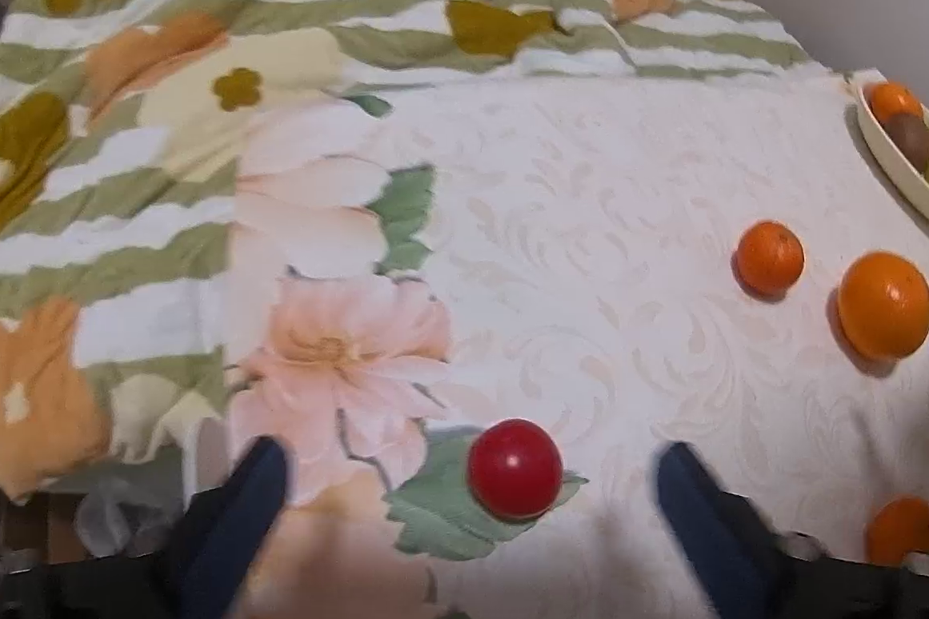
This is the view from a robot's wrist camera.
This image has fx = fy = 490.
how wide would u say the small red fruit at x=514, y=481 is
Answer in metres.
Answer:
Something like 0.031 metres.
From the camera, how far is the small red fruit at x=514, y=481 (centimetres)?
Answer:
Maybe 14.7 centimetres.
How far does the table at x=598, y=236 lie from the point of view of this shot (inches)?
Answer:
Depth: 9.0 inches.
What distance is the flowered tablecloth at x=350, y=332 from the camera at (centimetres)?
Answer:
19.5 centimetres.
